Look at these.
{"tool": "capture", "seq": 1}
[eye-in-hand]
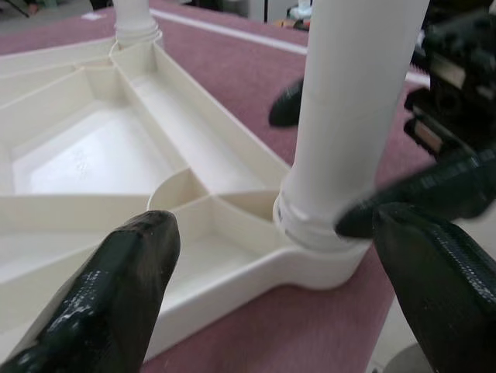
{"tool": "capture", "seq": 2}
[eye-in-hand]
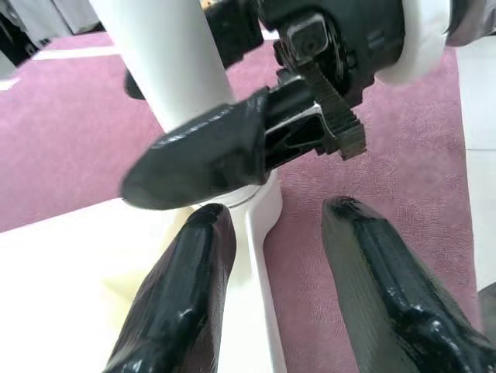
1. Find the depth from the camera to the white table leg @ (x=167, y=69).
It's 13.5 centimetres away.
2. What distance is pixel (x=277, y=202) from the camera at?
22.3 centimetres, roughly.
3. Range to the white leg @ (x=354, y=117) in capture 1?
The camera is 12.4 centimetres from the white leg @ (x=354, y=117) in capture 1.
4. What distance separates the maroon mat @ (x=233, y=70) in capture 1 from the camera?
42.9 centimetres, roughly.
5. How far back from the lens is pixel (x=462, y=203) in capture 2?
Close to 21.3 centimetres.
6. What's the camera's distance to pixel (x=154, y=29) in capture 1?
The depth is 40.8 centimetres.
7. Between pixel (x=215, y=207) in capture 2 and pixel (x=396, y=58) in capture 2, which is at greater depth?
Looks like pixel (x=396, y=58) in capture 2.
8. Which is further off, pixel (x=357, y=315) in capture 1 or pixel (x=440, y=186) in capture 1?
The more distant is pixel (x=357, y=315) in capture 1.
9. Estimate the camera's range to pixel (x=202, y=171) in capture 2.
It's 10.6 centimetres away.
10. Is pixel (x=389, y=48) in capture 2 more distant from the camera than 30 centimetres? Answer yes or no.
No.
